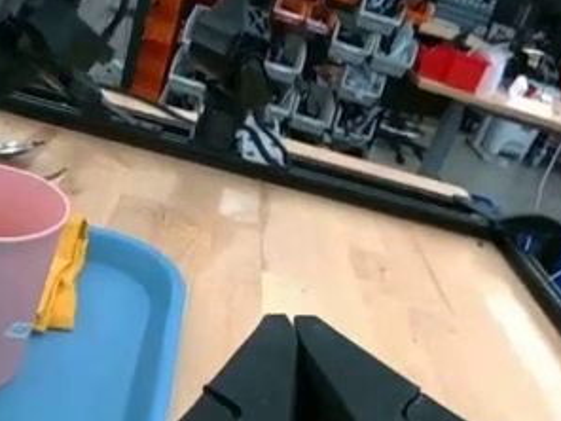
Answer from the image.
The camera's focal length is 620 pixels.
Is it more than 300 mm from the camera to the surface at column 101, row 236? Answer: Yes.
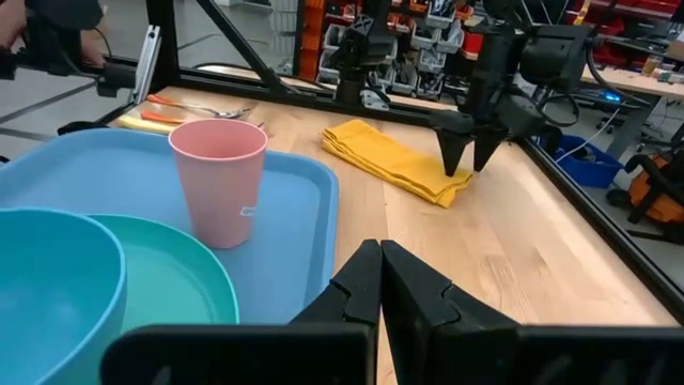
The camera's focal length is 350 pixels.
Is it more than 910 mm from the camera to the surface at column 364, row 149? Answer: No.
